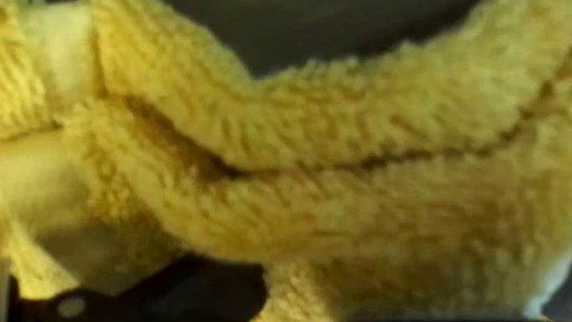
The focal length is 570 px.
Point x=322, y=213 sits 4 in from the camera.
Between point x=136, y=314 and point x=137, y=8, the distance is 2 in.
The camera sees point x=198, y=245 at a depth of 4 in.
From the viewpoint of this photo, point x=347, y=196 is 4 in away.
Point x=137, y=8 is at a depth of 4 in.
Point x=540, y=268 has a depth from the camera of 4 in.
